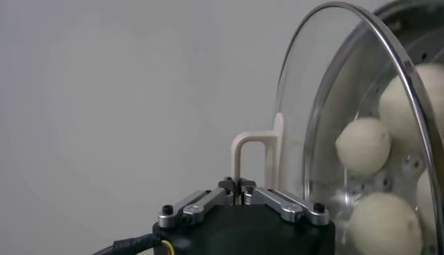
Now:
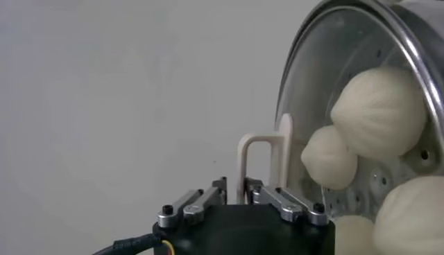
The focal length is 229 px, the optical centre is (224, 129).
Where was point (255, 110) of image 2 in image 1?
[283, 105]
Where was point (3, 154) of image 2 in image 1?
[40, 115]
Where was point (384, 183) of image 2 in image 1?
[417, 166]
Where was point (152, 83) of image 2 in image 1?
[192, 67]
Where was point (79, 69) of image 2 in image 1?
[125, 45]
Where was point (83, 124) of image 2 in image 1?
[120, 97]
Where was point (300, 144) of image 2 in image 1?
[333, 133]
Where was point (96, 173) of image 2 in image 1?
[124, 145]
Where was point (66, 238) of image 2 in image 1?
[86, 203]
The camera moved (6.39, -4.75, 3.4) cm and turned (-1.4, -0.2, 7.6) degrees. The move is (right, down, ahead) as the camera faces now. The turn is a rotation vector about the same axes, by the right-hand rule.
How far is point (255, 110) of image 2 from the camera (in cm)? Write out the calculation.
Same point in image 1: (283, 105)
Lens distortion: small
With the camera's turn undone = (283, 105) rotated by (1.4, 0.2, -7.6) degrees = (280, 92)
Shift in x = 280 - 255 = 25 px
Pixels from centre = 280 - 224 = 56 px
Depth = (focal length * move right - pixels from centre * move ahead) / shift = (229 * 6.39 - 56 * 3.4) / 25 = (1463.31 - 190.4) / 25 = 1272.91 / 25 = 50.9 cm
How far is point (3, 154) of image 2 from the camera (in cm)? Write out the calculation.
Same point in image 1: (40, 115)
Lens distortion: small
With the camera's turn undone = (40, 115) rotated by (1.4, 0.2, -7.6) degrees = (41, 134)
Shift in x = 41 - 3 = 38 px
Pixels from centre = 41 - 224 = -183 px
Depth = (focal length * move right - pixels from centre * move ahead) / shift = (229 * 6.39 - (-183) * 3.4) / 38 = (1463.31 - (-622.2)) / 38 = 2085.51 / 38 = 54.9 cm
